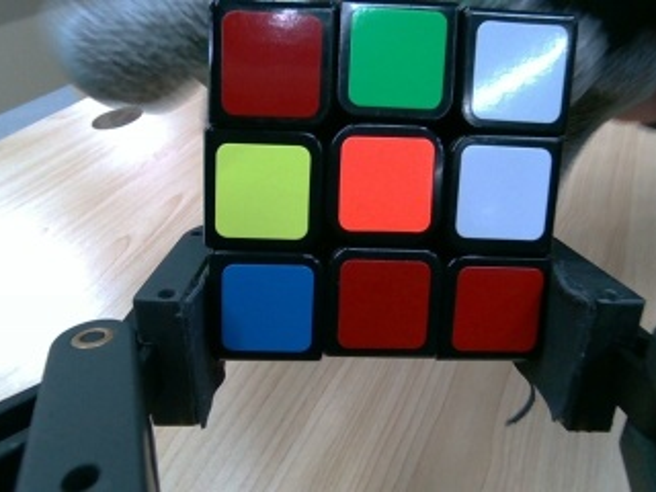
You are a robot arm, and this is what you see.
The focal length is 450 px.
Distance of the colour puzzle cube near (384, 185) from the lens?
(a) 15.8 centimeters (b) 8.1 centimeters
b

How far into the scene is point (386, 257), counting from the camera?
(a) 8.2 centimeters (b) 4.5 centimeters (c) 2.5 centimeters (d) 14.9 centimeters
a

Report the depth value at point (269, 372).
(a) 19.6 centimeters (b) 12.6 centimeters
a

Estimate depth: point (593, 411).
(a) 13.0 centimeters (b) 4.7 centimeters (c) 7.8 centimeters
c

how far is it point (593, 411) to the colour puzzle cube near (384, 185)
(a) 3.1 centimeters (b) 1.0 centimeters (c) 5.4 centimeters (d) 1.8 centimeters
c

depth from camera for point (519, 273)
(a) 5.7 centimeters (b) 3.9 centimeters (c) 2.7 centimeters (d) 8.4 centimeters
d

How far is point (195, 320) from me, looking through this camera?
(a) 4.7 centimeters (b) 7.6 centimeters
b

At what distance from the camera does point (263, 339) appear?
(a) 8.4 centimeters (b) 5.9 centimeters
a

